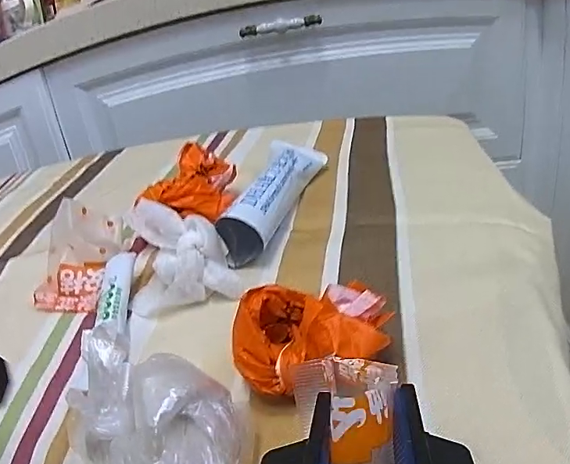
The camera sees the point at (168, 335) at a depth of 22.1 cm.
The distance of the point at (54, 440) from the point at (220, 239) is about 12.8 cm.
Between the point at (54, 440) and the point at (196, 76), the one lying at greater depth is the point at (196, 76).
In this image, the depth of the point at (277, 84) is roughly 70.6 cm.
